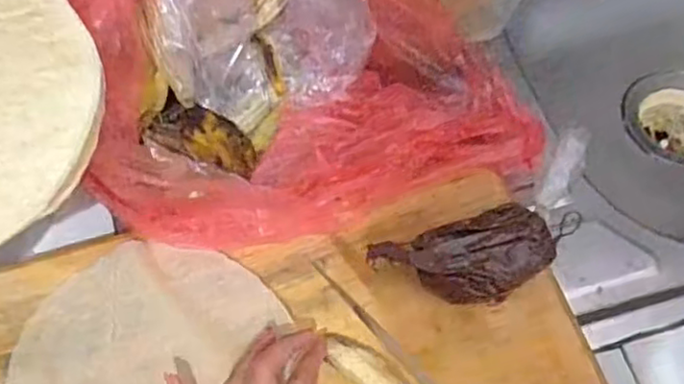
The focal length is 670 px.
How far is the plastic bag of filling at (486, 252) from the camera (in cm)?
40.0
